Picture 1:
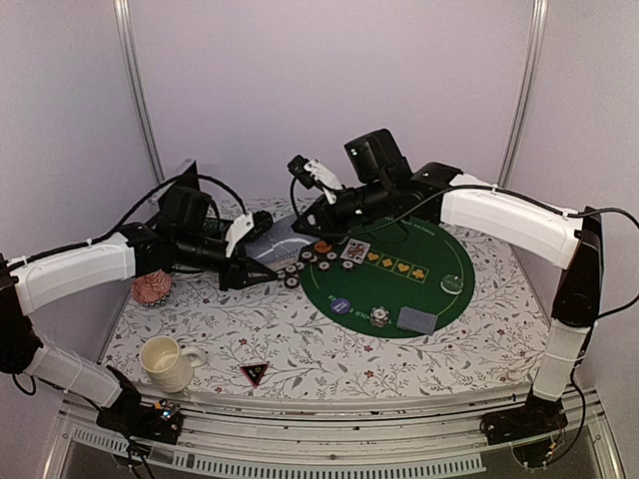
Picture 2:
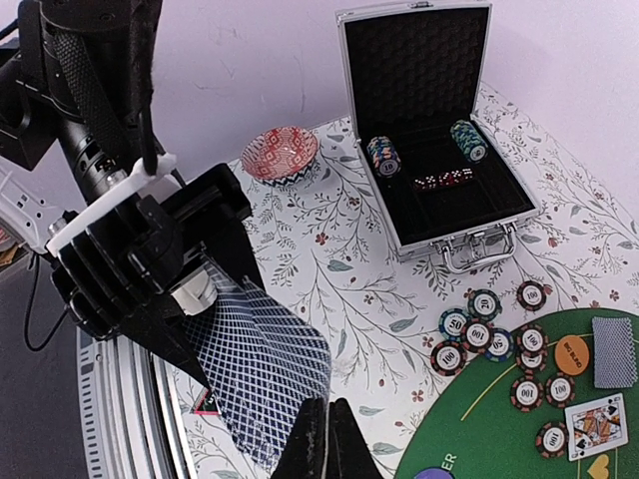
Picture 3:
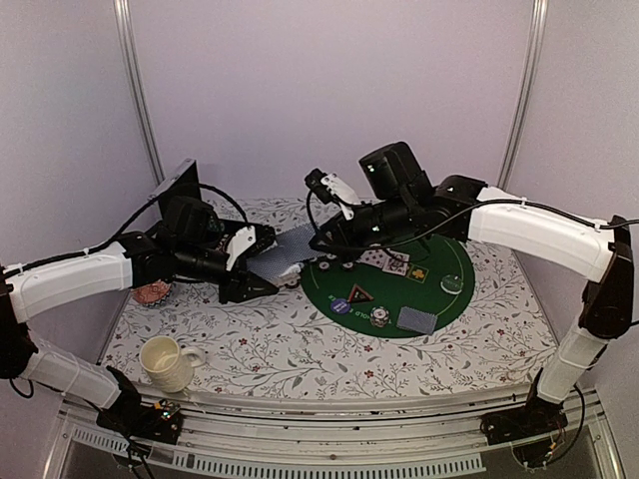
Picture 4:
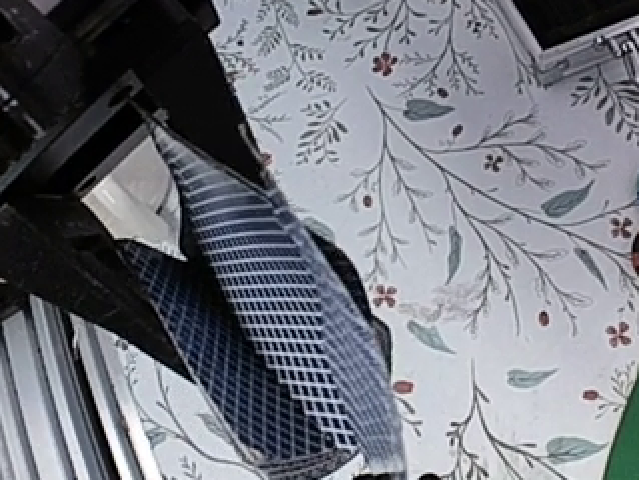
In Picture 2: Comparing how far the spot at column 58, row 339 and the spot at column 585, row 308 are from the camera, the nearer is the spot at column 585, row 308.
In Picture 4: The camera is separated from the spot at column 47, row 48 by 8.9 cm.
